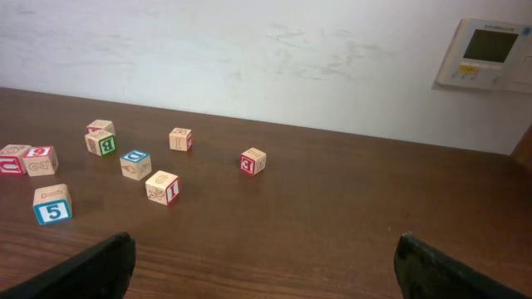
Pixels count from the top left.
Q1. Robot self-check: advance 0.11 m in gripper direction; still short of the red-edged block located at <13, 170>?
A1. yes

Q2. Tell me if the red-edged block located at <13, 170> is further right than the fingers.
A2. no

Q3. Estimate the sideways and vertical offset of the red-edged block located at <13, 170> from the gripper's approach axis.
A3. left 0.346 m, down 0.109 m

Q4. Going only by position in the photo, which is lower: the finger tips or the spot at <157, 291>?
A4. the spot at <157, 291>

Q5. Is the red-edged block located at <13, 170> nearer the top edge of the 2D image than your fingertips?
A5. yes

